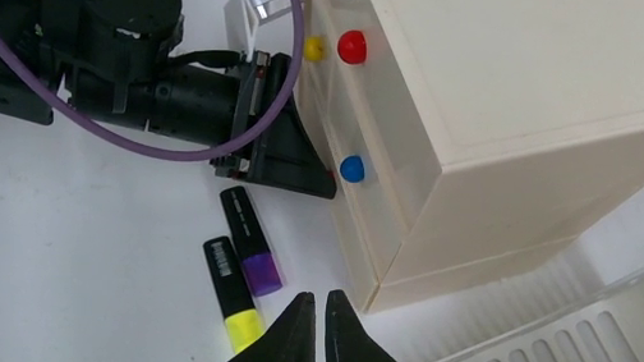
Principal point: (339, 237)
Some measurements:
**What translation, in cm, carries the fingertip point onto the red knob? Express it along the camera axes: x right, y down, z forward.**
[1.3, -12.5, 13.9]

